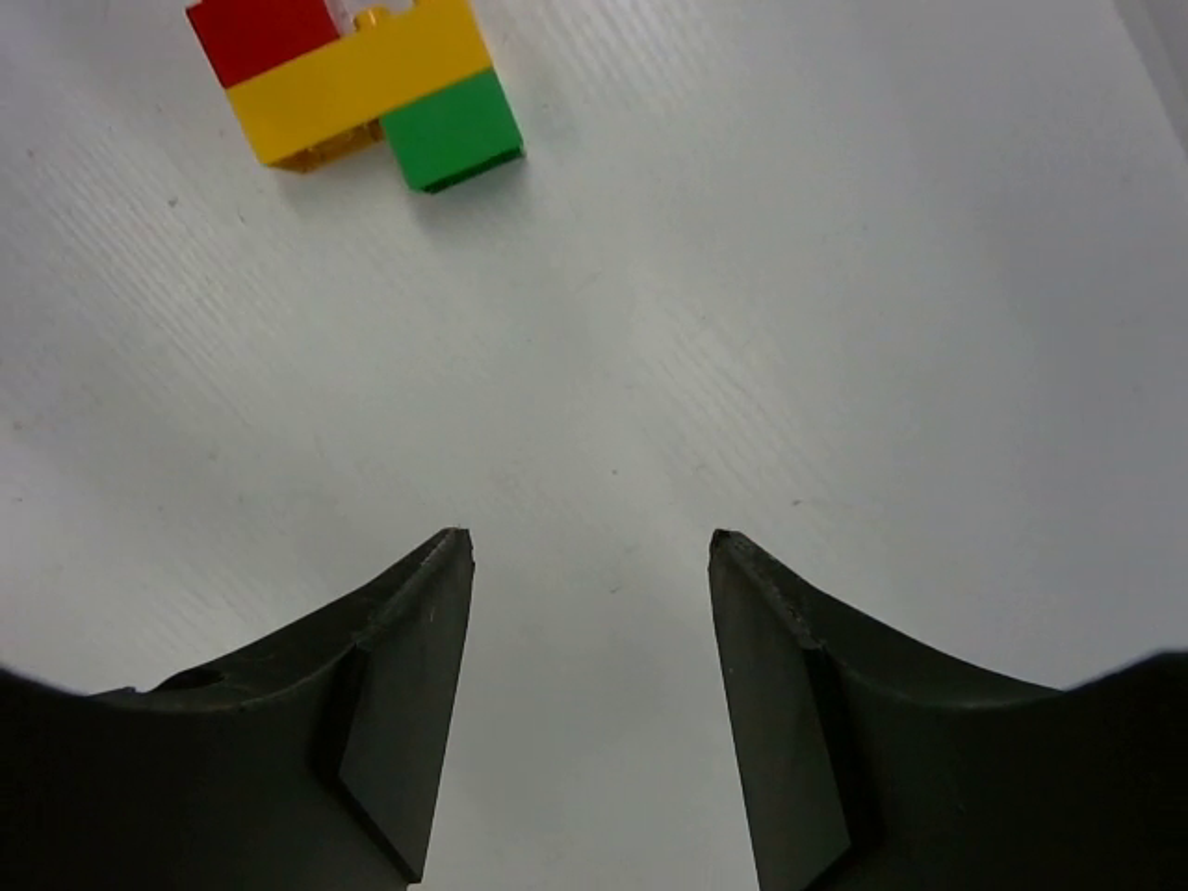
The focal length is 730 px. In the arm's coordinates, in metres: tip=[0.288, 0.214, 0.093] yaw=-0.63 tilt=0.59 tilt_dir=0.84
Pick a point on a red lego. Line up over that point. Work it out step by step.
Red lego: at (249, 38)
Going straight down, the gripper lands at: (572, 434)
Gap right in the picture ≈ -0.078 m
Gap up in the picture ≈ 0.108 m
Picture right, in the arm's axes = (cos(yaw), sin(yaw)) = (cos(-0.63), sin(-0.63)) = (0.808, -0.589)
Picture up, in the arm's axes = (-sin(yaw), cos(yaw)) = (0.589, 0.808)
Move = gap right × picture right + gap up × picture up = -0.078 × (0.808, -0.589) + 0.108 × (0.589, 0.808) = (0.001, 0.133) m
New position = tip + move = (0.288, 0.214) + (0.001, 0.133) = (0.289, 0.347) m
Length of the move = √(0.001² + 0.133²) = 0.133 m
Lined up before moving (within 0.02 m)? 0.133 ≥ 0.02, so no
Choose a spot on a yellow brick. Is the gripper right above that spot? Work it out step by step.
Yellow brick: at (414, 54)
Going straight down, the gripper lands at: (572, 434)
Gap right in the picture ≈ -0.039 m
Gap up in the picture ≈ 0.104 m
Picture right, in the arm's axes = (cos(yaw), sin(yaw)) = (cos(-0.63), sin(-0.63)) = (0.808, -0.589)
Picture up, in the arm's axes = (-sin(yaw), cos(yaw)) = (0.589, 0.808)
Move = gap right × picture right + gap up × picture up = -0.039 × (0.808, -0.589) + 0.104 × (0.589, 0.808) = (0.030, 0.107) m
New position = tip + move = (0.288, 0.214) + (0.030, 0.107) = (0.318, 0.321) m
Length of the move = √(0.030² + 0.107²) = 0.111 m
Lined up (within 0.02 m)? 0.111 ≥ 0.02, so no
